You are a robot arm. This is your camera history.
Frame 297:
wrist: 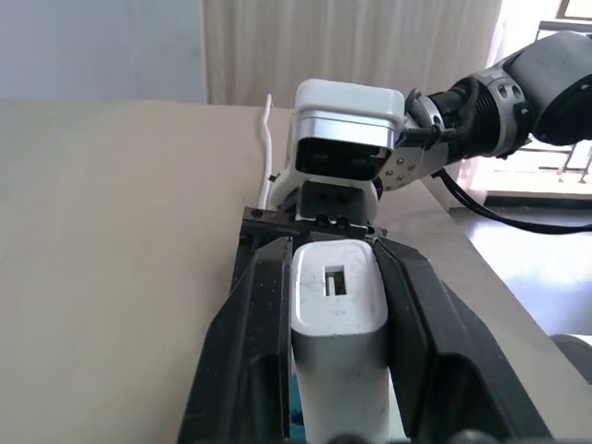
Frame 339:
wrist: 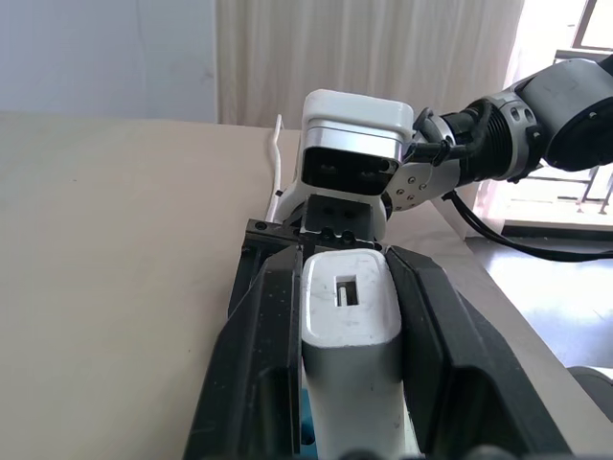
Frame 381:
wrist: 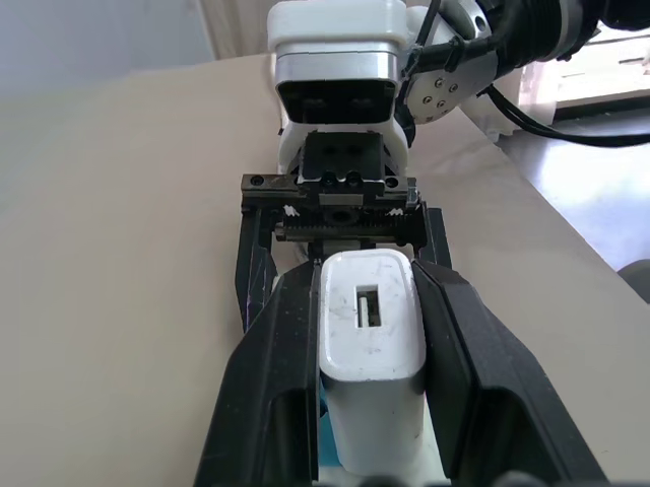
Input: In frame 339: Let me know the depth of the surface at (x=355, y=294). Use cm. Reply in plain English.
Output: About 9 cm.
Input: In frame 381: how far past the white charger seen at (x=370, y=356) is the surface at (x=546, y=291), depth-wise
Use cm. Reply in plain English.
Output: Looks like 11 cm.
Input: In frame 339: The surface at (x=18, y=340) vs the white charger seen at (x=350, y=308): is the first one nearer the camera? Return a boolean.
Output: False
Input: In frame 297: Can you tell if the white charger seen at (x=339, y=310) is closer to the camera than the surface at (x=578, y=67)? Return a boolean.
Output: True
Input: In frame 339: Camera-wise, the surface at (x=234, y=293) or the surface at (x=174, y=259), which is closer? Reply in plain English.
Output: Should be the surface at (x=234, y=293).
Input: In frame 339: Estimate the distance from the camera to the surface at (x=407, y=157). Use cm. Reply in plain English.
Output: Roughly 17 cm from the viewpoint.
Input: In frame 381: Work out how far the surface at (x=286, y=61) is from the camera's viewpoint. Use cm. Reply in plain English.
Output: Approximately 12 cm.
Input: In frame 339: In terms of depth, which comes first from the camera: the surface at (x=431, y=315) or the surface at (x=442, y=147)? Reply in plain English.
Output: Should be the surface at (x=431, y=315).
